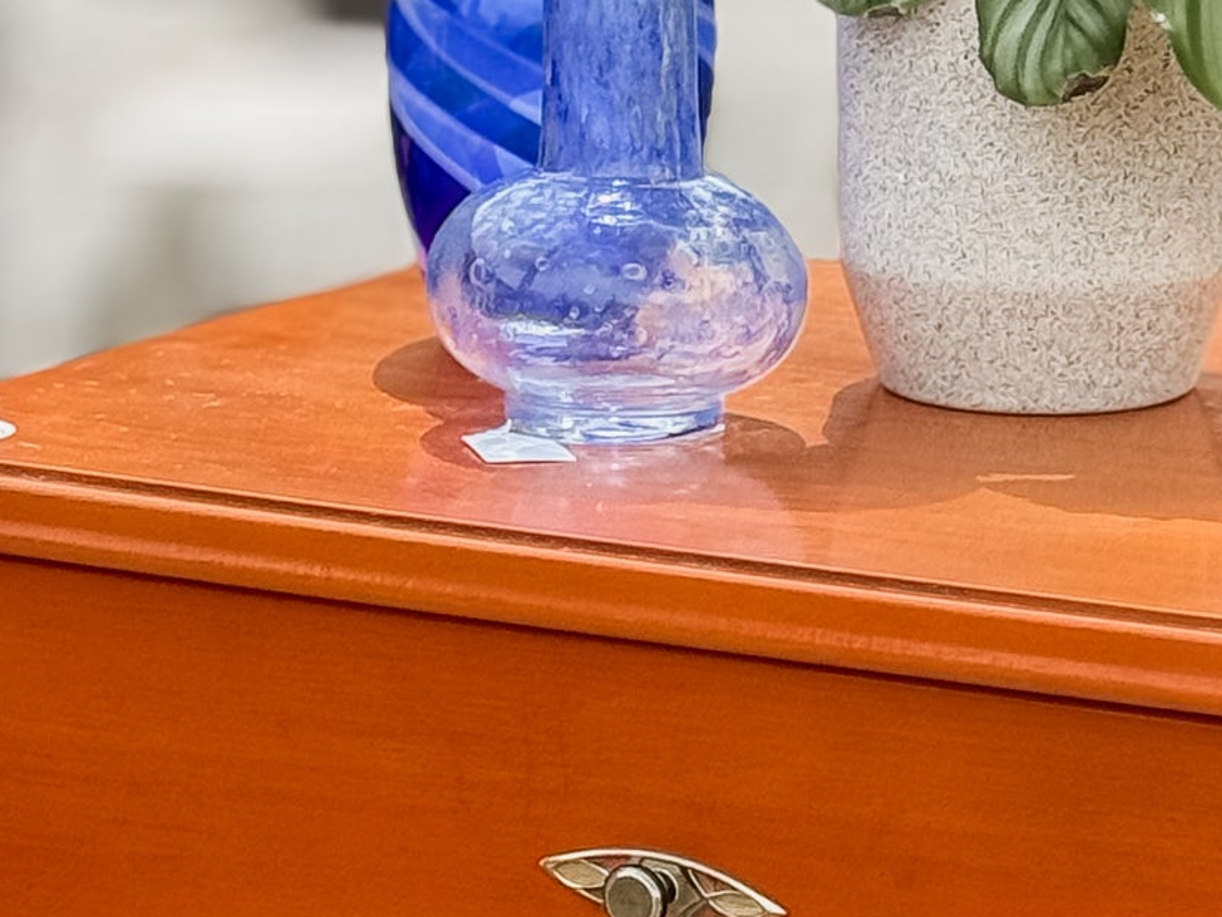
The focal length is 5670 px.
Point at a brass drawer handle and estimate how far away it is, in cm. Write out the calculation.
Pixel: (661, 889)
Endpoints: (542, 865), (783, 916)
Size in pixels = √((783 - 542)² + (916 - 865)²) = 246 px
Real size ≈ 7.3 cm
Distance from the camera = focal length × real size / size in pixels = 5670 × 7.3 / 246 = 168.3 cm
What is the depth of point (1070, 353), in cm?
186.5
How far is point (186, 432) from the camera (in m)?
1.818
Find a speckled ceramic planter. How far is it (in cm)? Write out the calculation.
Pixel: (1030, 222)
Endpoints: (841, 106), (1212, 331)
Size in pixels = √((1212 - 841)² + (331 - 106)²) = 434 px
Real size ≈ 14.1 cm
Distance from the camera = focal length × real size / size in pixels = 5670 × 14.1 / 434 = 184.2 cm
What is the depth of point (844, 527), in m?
1.707
